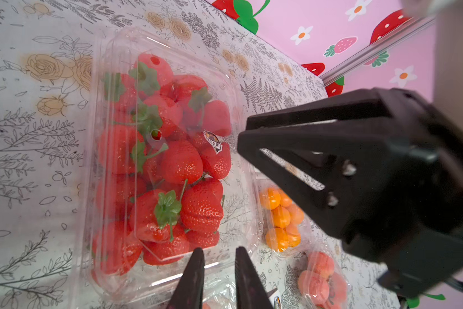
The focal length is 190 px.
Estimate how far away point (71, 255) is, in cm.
15.2
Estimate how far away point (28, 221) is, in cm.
14.4
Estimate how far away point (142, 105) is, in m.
0.159
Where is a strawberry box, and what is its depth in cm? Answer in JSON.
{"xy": [169, 200], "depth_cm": 15.2}
